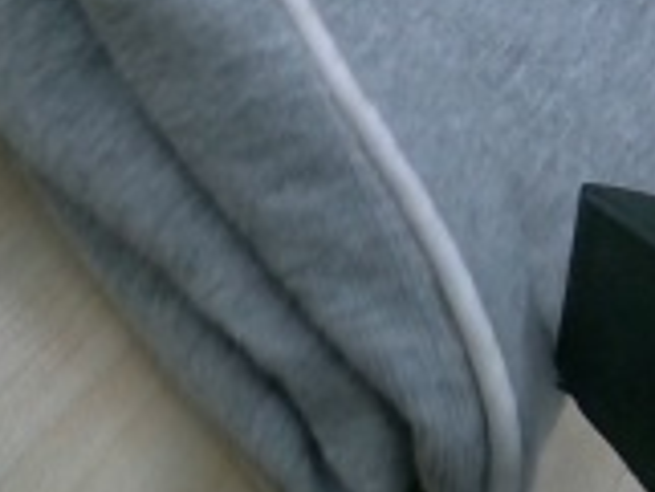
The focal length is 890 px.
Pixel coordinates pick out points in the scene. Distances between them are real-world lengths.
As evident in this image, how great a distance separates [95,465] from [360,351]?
0.109 ft

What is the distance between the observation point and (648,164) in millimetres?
129

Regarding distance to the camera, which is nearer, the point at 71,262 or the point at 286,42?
the point at 286,42

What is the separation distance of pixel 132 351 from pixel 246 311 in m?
0.029

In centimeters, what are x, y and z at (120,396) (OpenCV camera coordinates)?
(-2.5, 1.8, 10.6)

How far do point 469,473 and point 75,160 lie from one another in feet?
0.171

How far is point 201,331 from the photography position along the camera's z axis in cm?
10.6

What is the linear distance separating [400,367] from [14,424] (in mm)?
44

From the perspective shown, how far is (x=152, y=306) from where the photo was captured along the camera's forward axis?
107mm

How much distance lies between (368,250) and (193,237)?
0.65 inches

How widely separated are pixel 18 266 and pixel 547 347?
0.205 feet

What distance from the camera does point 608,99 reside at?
134 mm

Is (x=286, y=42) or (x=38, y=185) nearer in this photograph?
(x=286, y=42)

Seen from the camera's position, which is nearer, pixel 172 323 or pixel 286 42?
pixel 286 42

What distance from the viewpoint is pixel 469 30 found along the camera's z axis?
0.124m

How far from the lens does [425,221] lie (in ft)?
0.305

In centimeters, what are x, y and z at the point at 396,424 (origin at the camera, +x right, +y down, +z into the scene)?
(0.7, 1.9, 10.2)

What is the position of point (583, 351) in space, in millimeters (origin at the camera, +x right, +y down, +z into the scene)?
(24, 10, 93)

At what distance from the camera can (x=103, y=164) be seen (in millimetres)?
83

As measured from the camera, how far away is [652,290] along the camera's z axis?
3.30 inches

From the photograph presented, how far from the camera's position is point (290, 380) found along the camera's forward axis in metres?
0.102
